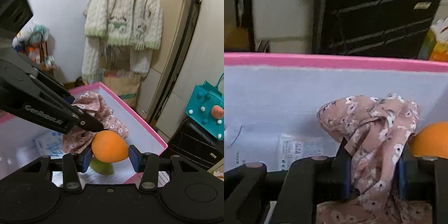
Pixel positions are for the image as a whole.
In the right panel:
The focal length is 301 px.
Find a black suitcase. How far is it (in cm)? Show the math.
Position in the image: (376, 16)
Opposite edges: (313, 8), (435, 14)
Apparent size = √((435 - 313)² + (14 - 8)²) = 122 px
True size ≈ 36.7 cm
Distance = focal length × true size / apparent size = 301 × 36.7 / 122 = 90.5 cm
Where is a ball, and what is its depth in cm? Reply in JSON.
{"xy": [444, 146], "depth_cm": 15.5}
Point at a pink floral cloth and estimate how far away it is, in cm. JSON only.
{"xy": [374, 132], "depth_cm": 13.3}
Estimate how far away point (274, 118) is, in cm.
25.7
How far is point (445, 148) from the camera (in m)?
0.15
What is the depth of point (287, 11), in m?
1.02
